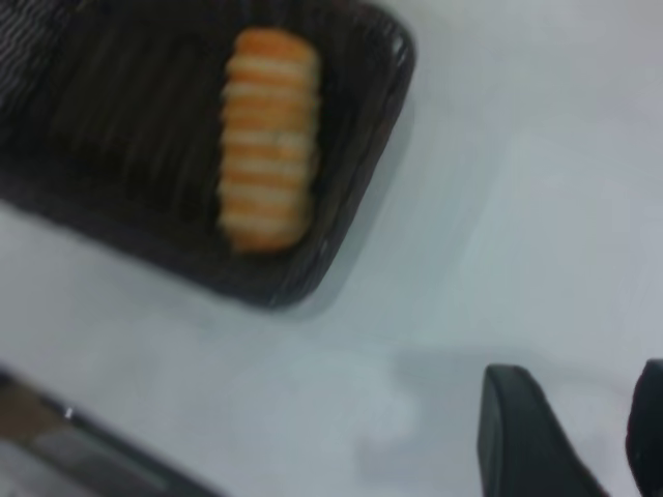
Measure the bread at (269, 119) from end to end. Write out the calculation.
Actual span ≈ 14.1 cm
Opposite edges: (261, 252), (275, 29)
Apparent span = sqrt((275 - 261)^2 + (252 - 29)^2) = 223 px
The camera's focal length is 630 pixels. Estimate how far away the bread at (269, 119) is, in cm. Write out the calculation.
Distance = focal length * actual span / apparent span = 630 * 14.1 / 223 = 39.8 cm
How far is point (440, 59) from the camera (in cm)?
46.4
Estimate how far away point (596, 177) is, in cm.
44.0
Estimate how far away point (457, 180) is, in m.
0.447
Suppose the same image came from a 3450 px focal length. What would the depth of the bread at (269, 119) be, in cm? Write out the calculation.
Distance = focal length * actual span / apparent span = 3450 * 14.1 / 223 = 218.1 cm
